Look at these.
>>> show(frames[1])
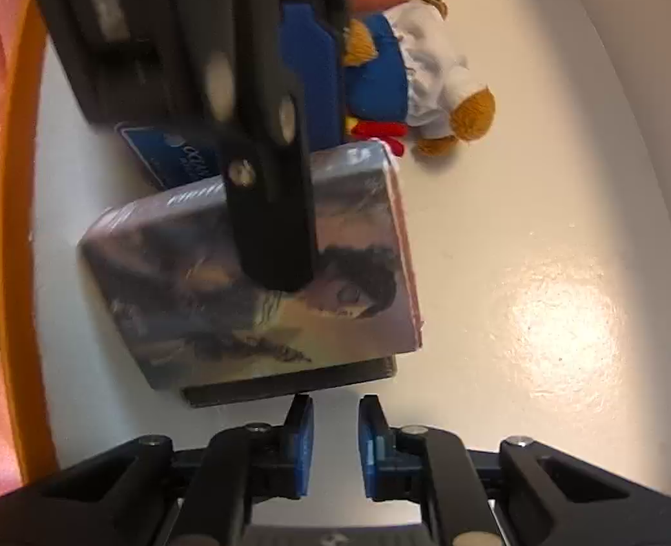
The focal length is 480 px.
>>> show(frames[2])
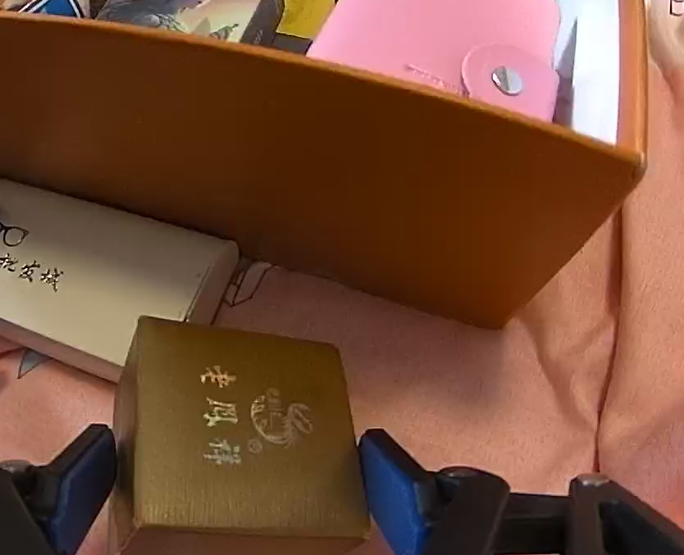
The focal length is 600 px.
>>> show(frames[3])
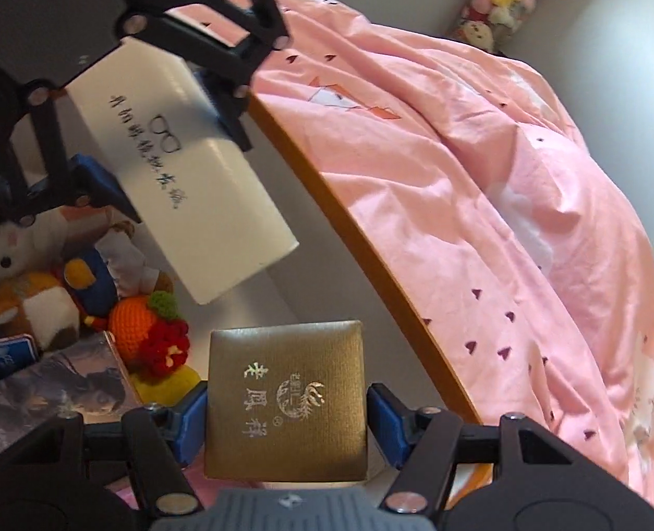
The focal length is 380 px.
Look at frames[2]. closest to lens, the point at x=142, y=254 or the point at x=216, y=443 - the point at x=216, y=443
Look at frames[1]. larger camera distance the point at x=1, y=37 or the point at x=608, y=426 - the point at x=1, y=37
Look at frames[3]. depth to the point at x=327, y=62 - 43 cm
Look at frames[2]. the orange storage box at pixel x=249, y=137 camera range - 13 cm
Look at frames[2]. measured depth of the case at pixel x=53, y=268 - 17 cm
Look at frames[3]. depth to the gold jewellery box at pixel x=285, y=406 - 12 cm
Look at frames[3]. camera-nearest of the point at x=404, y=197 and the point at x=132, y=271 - the point at x=132, y=271
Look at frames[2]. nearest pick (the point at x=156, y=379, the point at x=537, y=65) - the point at x=156, y=379
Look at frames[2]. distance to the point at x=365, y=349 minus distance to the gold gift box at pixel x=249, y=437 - 7 cm
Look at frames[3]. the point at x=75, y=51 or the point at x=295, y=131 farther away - the point at x=295, y=131
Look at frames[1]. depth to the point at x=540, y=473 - 8 cm
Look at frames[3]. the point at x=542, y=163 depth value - 39 cm
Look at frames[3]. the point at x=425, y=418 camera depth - 10 cm
